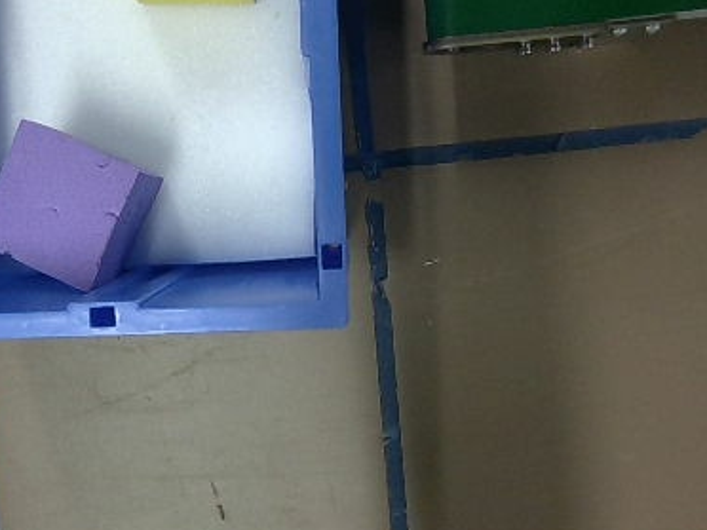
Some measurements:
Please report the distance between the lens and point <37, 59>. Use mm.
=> Roughly 443 millimetres
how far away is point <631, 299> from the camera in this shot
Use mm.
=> Roughly 498 millimetres
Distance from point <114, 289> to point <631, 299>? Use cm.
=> Roughly 28.2 centimetres
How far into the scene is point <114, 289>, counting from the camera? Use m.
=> Roughly 0.400 metres
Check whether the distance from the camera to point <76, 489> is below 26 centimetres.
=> No
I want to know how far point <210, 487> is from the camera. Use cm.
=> Roughly 50.6 centimetres
